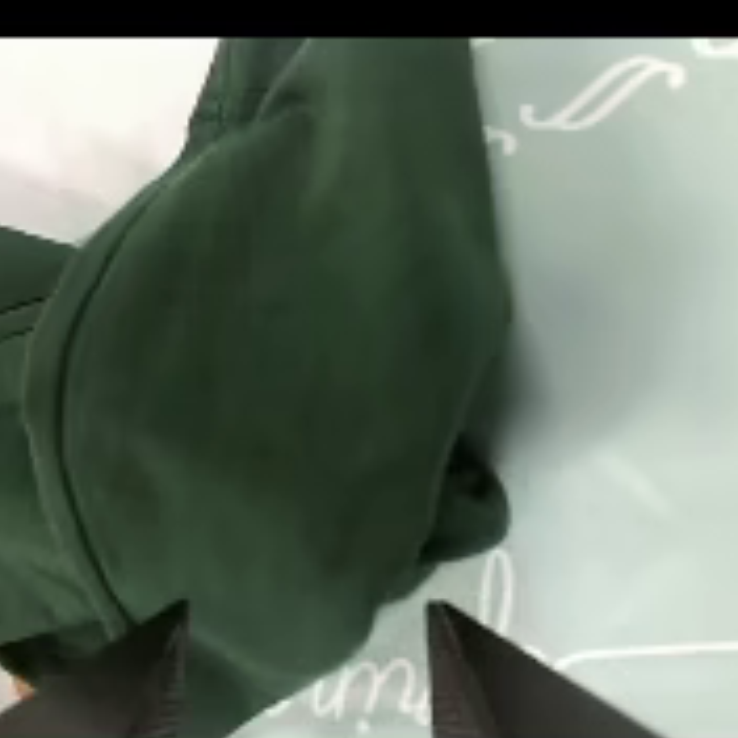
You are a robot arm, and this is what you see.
Input: i need the depth for the surface at x=547, y=98
Use inches.
Output: 8.4
Input: i need the depth for the surface at x=425, y=115
Use inches.
Output: 8.3
Input: i need the depth for the surface at x=85, y=236
Use inches.
Output: 11.4
